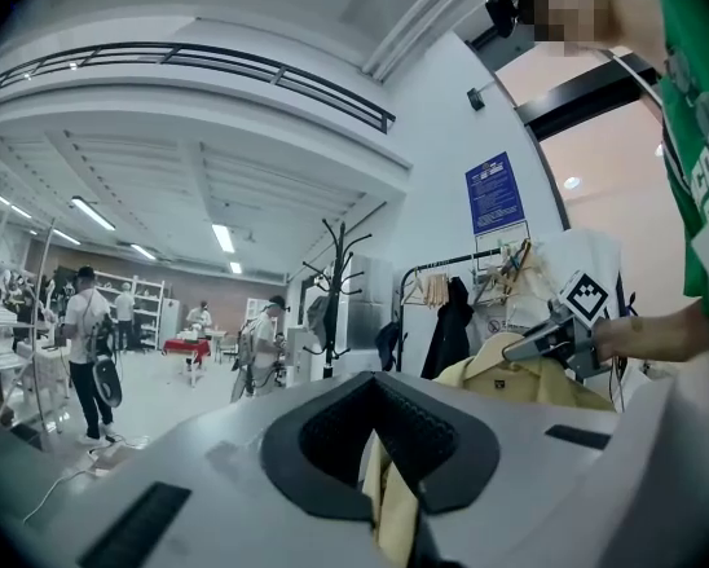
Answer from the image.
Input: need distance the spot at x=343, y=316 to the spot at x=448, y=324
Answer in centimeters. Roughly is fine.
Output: The segment joining the spot at x=343, y=316 and the spot at x=448, y=324 has a length of 77cm.
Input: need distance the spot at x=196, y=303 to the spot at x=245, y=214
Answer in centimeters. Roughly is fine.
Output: The segment joining the spot at x=196, y=303 and the spot at x=245, y=214 has a length of 310cm.
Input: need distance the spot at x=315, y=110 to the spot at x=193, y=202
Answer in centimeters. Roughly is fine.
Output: The segment joining the spot at x=315, y=110 and the spot at x=193, y=202 has a length of 223cm.
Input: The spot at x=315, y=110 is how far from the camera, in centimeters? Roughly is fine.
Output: The spot at x=315, y=110 sits 118cm from the camera.
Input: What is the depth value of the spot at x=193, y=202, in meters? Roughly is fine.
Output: The spot at x=193, y=202 lies at roughly 2.21m from the camera.
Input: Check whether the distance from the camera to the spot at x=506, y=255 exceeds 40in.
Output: No.
